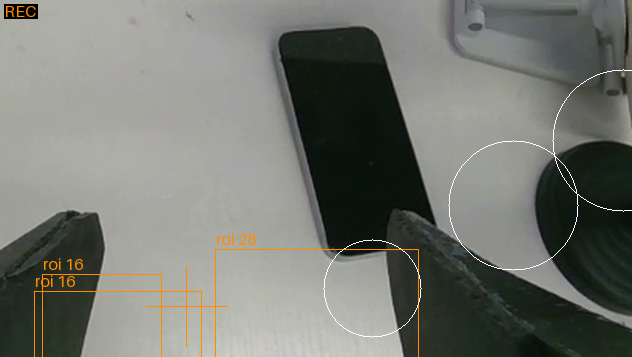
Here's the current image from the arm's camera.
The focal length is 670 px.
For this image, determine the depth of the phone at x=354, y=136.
408 millimetres
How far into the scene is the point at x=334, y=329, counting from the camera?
368 millimetres
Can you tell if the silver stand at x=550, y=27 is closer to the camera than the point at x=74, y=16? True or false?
false
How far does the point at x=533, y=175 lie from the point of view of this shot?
447 millimetres
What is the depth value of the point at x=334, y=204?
387 millimetres
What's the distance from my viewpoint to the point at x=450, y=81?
455 millimetres
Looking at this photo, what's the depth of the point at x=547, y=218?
429 millimetres
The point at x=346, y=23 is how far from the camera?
447 millimetres
